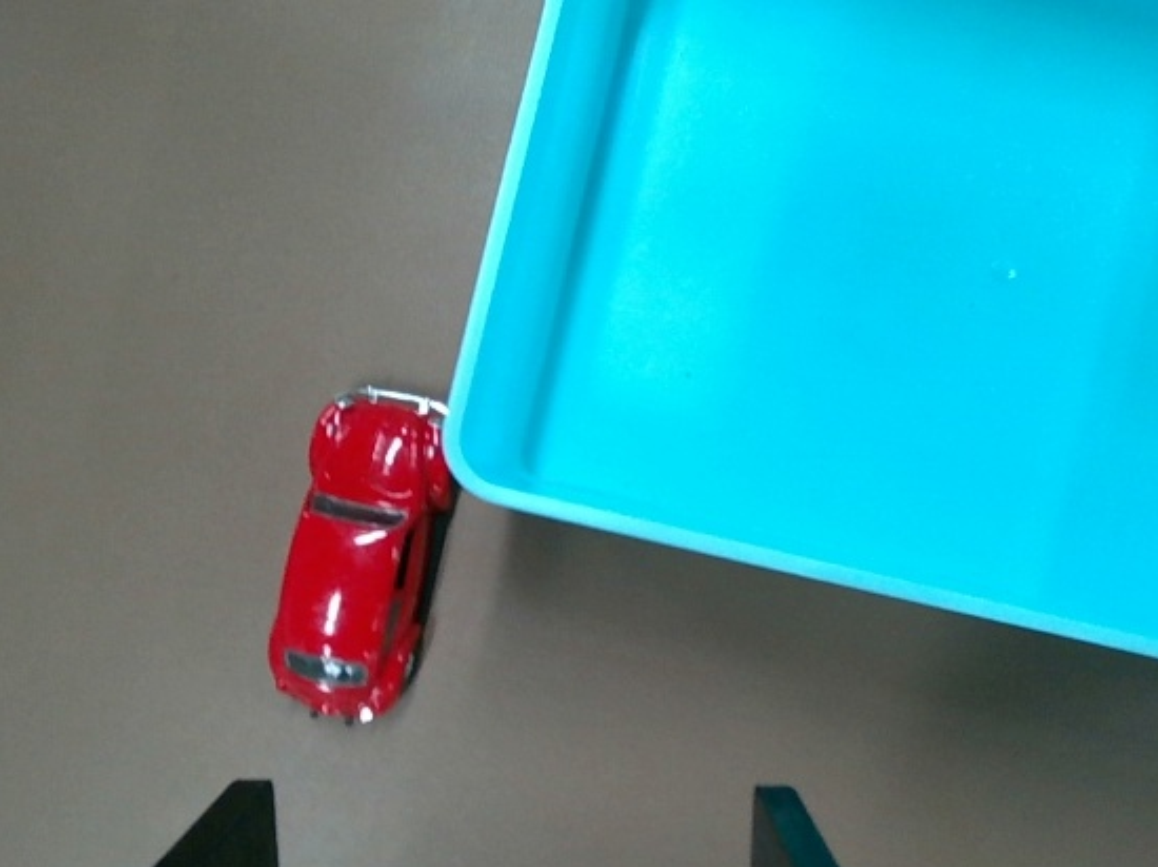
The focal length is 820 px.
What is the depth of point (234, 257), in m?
0.285
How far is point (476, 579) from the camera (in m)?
0.286
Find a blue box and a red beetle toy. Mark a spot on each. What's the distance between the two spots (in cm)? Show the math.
Blue box: pixel (571, 318), depth ≈ 28.3 cm
Red beetle toy: pixel (354, 565), depth ≈ 25.3 cm
Difference in the image plane ≈ 10.7 cm
Depth difference = 28.3 − 25.3 = 3.0 cm
Straight-line distance = √(difference in the image plane² + depth difference²) = √(10.7² + 3.0²) = 11.1 cm
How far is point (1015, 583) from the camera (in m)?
0.285
